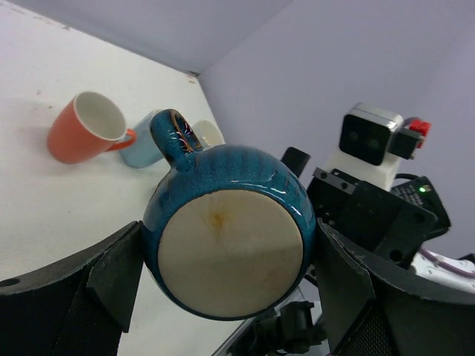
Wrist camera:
How much jaw opening does the orange cup require in cm? Roughly is fine.
That'd be about 11 centimetres.
I'd like the distance from the camera to the orange cup. In cm, please. Roughly is fine.
Approximately 38 centimetres.
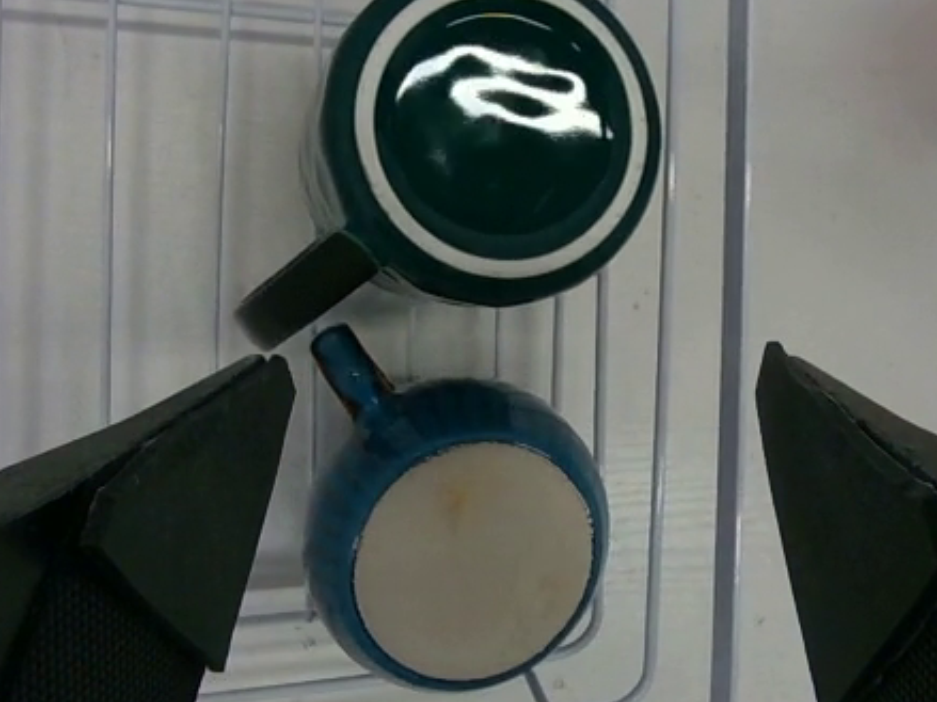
How much jaw opening does the navy mug at <459, 519> require in cm? Roughly is fine.
That'd be about 8 centimetres.
I'd like the distance from the camera to the dish rack. In cm, please. Roughly is fine.
Approximately 26 centimetres.
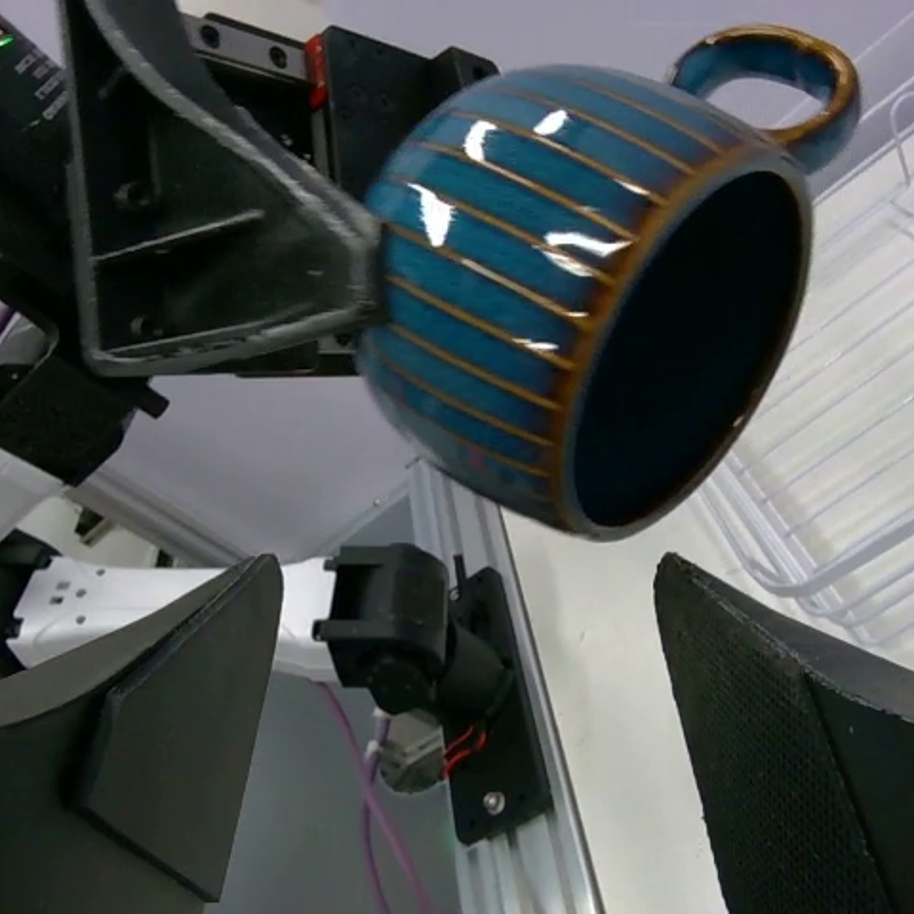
How much jaw opening does the light blue cup require in cm? Roughly is fine.
That'd be about 8 centimetres.
I'd like the distance from the camera to the light blue cup. In cm, please. Roughly is fine.
Approximately 10 centimetres.
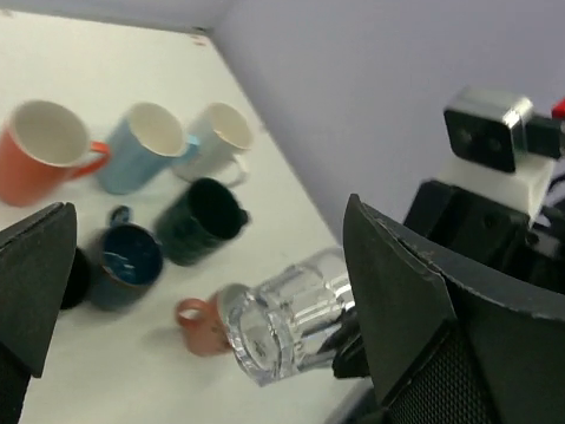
I'd like the distance from the camera to the light blue cup at <148, 142>. In cm, please. Roughly is fine.
Approximately 57 centimetres.
